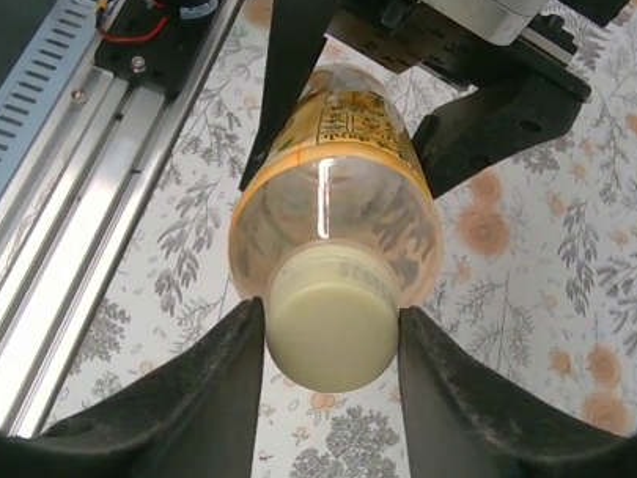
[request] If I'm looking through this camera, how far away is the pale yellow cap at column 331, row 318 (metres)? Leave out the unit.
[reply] 0.133
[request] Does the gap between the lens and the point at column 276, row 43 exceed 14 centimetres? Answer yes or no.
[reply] Yes
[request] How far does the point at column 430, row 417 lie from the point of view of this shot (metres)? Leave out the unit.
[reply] 0.097
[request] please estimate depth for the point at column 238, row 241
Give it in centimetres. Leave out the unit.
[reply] 17.1
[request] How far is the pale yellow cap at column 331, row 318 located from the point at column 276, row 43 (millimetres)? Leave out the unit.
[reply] 116
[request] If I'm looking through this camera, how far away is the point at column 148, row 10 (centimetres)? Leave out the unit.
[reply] 50.6
